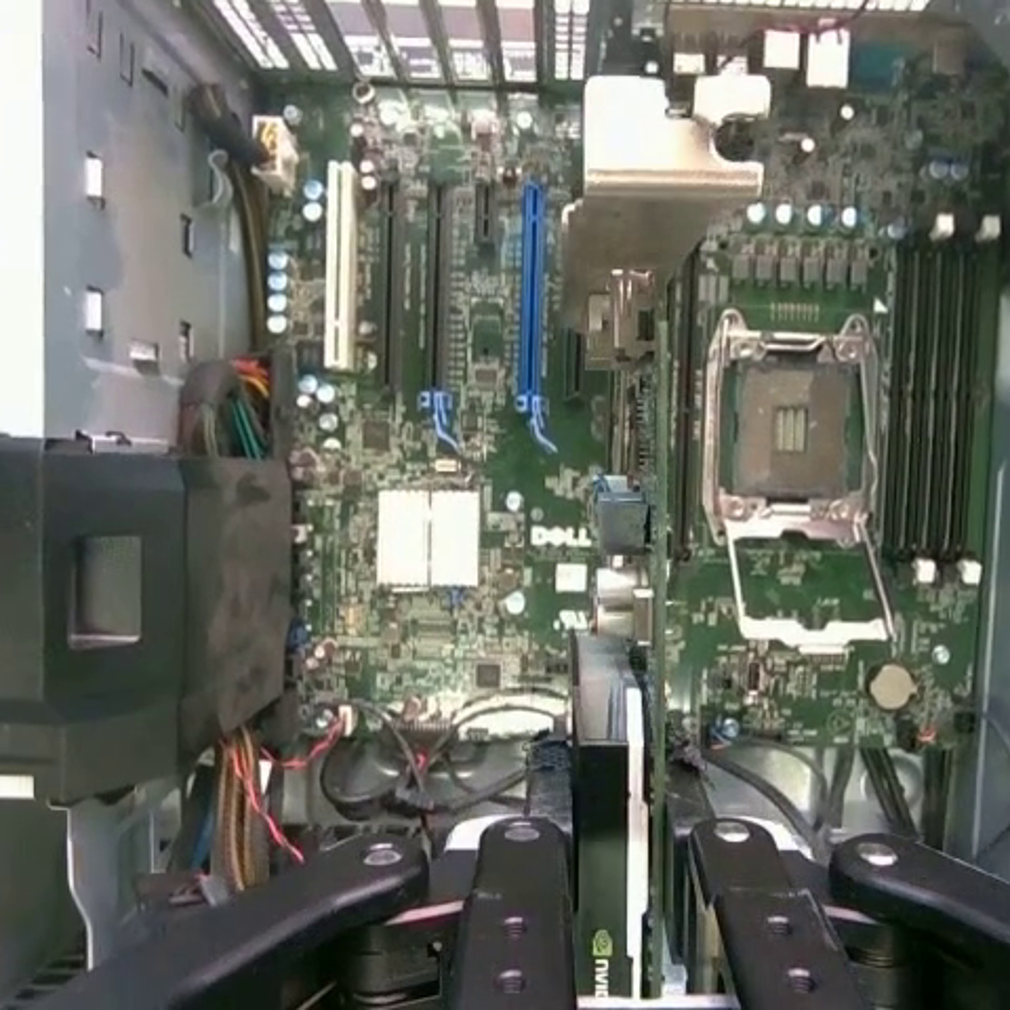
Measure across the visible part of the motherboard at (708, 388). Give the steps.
Actual size: about 30.3 cm
Edge pixels: (299, 373), (987, 399)
Size in pixels = sqrt((987 - 299)^2 + (399 - 373)^2) = 688 px
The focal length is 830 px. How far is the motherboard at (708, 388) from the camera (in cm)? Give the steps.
Depth = focal length * actual size / size in pixels = 830 * 30.3 / 688 = 36.6 cm
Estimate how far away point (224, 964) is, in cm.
7.7
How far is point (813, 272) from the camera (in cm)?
36.0
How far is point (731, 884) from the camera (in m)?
0.093
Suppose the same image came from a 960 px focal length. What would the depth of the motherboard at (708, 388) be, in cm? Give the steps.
Depth = focal length * actual size / size in pixels = 960 * 30.3 / 688 = 42.3 cm
